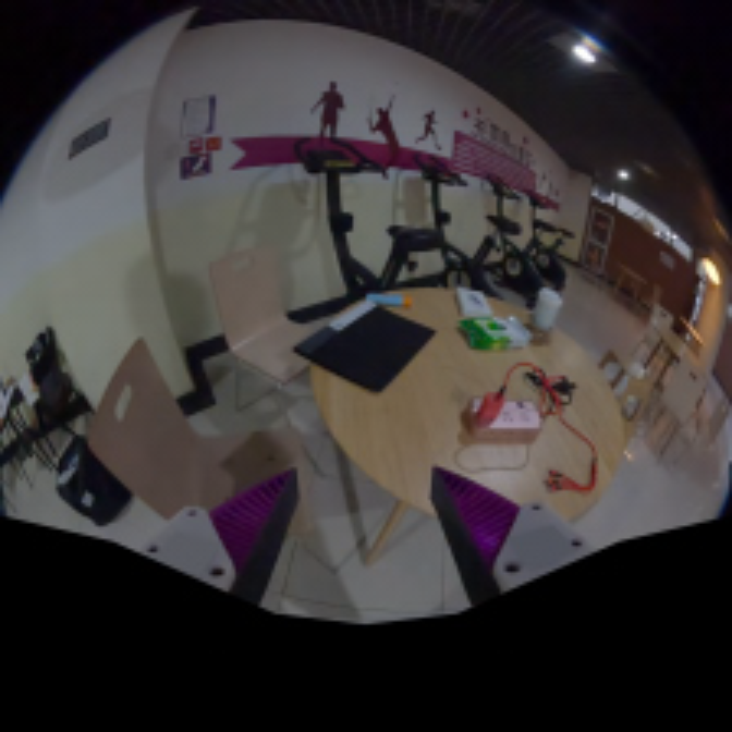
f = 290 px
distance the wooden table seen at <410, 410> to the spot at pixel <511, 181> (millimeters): 4264
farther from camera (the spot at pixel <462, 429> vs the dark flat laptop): dark flat laptop
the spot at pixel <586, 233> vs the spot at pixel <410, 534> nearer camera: spot at pixel <410, 534>
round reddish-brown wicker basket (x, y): round reddish-brown wicker basket not visible
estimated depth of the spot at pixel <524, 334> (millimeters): 747
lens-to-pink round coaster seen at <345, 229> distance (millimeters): not visible
